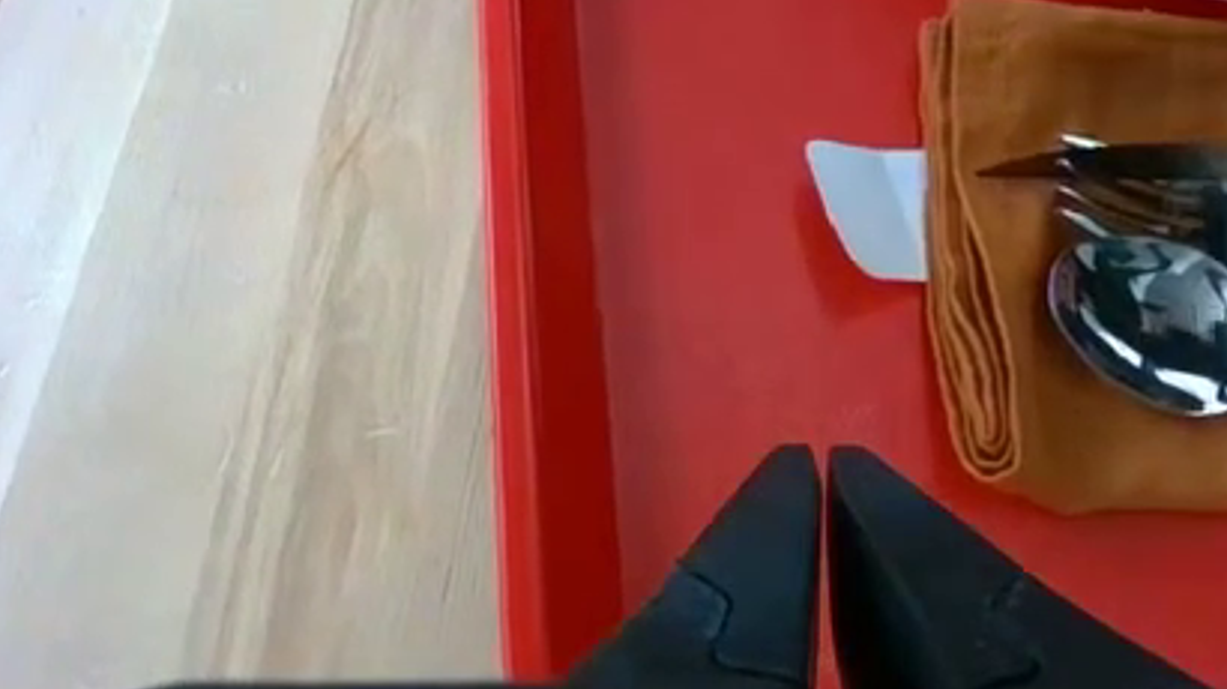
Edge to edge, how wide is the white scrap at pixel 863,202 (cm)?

I'd put it at 2.4 centimeters.

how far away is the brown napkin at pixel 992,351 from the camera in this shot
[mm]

214 millimeters.

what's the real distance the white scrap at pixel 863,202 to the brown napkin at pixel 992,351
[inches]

Roughly 1.9 inches in a straight line.

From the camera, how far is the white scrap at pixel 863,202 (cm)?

The camera is 23.6 centimeters from the white scrap at pixel 863,202.

